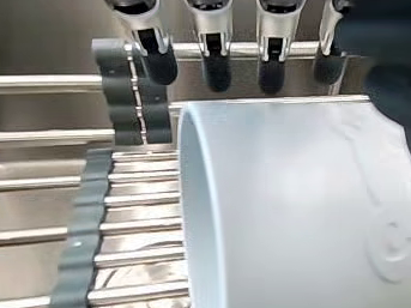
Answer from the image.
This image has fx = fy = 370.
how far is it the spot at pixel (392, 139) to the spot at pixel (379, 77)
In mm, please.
From the spot at pixel (392, 139) to the spot at pixel (379, 77) it is 49 millimetres.
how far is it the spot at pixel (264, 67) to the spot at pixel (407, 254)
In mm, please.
From the spot at pixel (264, 67) to the spot at pixel (407, 254) it is 113 millimetres.
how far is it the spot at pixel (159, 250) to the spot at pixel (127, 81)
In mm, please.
From the spot at pixel (159, 250) to the spot at pixel (127, 81) it is 82 millimetres.
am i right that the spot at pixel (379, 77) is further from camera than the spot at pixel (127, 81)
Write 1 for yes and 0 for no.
0
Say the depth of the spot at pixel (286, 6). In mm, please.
The picture puts the spot at pixel (286, 6) at a depth of 133 millimetres.
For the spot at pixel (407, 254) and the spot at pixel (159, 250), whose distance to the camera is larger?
Of the two, the spot at pixel (407, 254) and the spot at pixel (159, 250), the farther is the spot at pixel (159, 250).
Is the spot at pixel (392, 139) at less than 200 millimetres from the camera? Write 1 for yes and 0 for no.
1
